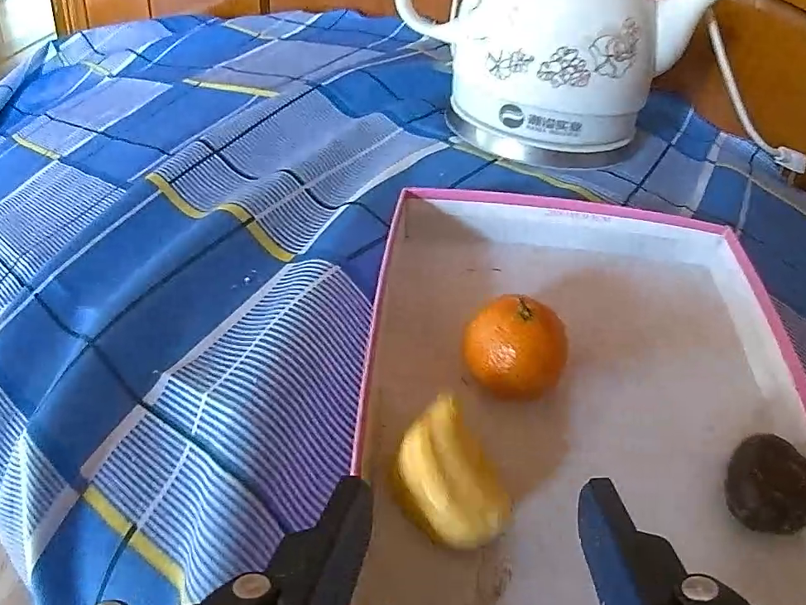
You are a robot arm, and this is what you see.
The yellow fruit has a width of 1.3 inches.
From the viewpoint of this photo, the pink-rimmed tray is 8.0 inches away.
